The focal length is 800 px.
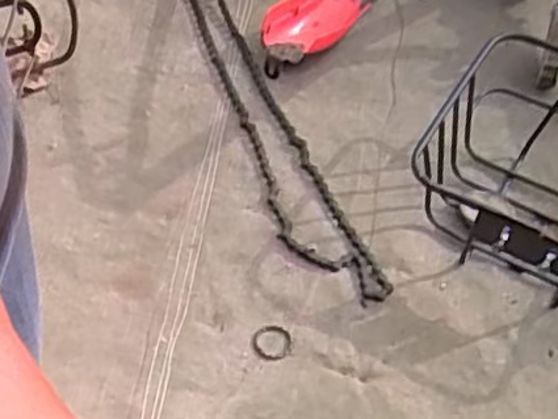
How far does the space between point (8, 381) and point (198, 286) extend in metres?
0.581

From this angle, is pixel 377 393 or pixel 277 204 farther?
pixel 277 204

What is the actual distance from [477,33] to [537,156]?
162mm

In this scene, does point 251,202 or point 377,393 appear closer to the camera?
point 377,393

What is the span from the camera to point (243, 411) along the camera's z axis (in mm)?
704

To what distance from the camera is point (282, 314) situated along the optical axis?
76.3 centimetres

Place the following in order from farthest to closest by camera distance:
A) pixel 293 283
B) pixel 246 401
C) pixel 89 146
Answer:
pixel 89 146 > pixel 293 283 > pixel 246 401

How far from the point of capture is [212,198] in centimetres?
82.7

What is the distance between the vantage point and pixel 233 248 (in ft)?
2.627

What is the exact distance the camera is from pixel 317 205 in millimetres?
831

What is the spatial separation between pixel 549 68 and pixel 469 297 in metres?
0.275

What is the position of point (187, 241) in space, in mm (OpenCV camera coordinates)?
(-92, 32, 798)

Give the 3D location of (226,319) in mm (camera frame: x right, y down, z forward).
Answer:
(-50, 105, 753)

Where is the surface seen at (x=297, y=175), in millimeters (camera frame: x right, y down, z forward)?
(18, -35, 857)

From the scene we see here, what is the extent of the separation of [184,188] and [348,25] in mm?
285

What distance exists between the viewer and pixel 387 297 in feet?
2.524

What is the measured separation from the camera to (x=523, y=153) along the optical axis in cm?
87.5

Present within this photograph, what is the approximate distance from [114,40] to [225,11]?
0.459 ft

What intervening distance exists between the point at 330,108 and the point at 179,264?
0.829 feet

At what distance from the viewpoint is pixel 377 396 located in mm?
717

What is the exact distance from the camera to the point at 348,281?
782mm

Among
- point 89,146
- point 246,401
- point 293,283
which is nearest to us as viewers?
point 246,401

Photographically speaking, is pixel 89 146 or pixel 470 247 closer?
pixel 470 247
